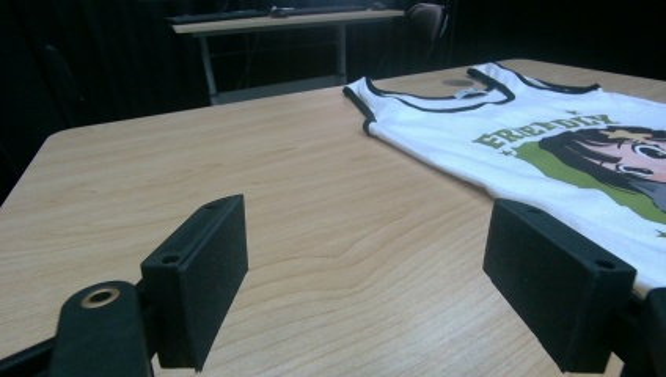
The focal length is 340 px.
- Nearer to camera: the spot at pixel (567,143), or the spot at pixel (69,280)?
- the spot at pixel (69,280)
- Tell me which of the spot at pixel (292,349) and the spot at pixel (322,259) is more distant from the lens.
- the spot at pixel (322,259)
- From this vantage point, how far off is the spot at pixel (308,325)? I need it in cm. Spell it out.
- sixteen centimetres
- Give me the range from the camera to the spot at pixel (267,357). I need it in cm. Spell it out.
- fourteen centimetres
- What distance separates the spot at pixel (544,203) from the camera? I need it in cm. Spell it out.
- twenty-two centimetres
